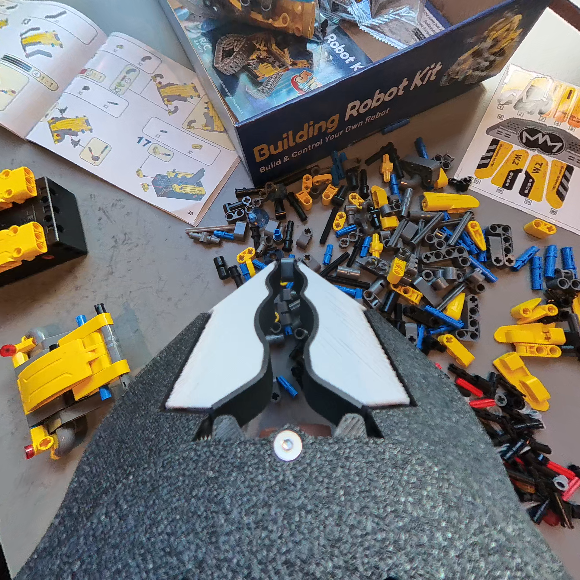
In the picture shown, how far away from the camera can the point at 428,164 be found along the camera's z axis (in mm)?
176

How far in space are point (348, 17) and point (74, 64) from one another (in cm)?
25.1

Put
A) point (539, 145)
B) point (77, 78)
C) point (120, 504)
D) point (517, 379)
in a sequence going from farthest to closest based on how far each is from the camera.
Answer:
point (77, 78), point (539, 145), point (517, 379), point (120, 504)

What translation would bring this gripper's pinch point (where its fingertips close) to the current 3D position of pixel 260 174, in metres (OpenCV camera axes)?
(-0.021, -0.072, 0.028)

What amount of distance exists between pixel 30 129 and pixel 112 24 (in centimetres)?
13.4

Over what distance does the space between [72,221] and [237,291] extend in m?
0.17

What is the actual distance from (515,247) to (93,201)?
332 millimetres

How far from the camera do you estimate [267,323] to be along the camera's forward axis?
9.9 centimetres

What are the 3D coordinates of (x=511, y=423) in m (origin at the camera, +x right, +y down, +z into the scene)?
(0.135, 0.081, 0.148)

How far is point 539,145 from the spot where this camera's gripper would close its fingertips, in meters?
0.23

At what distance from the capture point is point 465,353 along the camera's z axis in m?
0.16

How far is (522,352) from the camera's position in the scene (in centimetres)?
15.6

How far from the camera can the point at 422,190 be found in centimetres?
19.0

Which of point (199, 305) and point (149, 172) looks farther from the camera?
point (149, 172)

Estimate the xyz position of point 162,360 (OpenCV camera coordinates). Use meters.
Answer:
(-0.040, 0.022, 0.076)

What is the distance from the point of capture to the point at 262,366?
0.07 meters

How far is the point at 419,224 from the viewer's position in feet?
0.59

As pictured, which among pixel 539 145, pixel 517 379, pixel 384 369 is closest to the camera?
pixel 384 369

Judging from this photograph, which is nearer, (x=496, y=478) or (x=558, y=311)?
(x=496, y=478)

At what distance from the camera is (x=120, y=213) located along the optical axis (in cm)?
19.9

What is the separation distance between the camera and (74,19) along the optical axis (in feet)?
0.73

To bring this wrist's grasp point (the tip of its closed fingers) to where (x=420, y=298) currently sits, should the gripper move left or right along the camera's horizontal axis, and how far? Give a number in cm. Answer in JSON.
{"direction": "right", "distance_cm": 9.3}

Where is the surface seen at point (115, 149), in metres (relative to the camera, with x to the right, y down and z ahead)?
(-0.148, -0.119, 0.206)

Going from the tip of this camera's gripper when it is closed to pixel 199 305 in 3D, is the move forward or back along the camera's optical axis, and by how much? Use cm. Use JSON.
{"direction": "forward", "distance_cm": 2.8}

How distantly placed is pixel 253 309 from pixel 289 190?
0.435ft

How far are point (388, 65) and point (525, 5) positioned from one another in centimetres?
9.8

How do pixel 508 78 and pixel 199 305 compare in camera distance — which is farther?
pixel 508 78
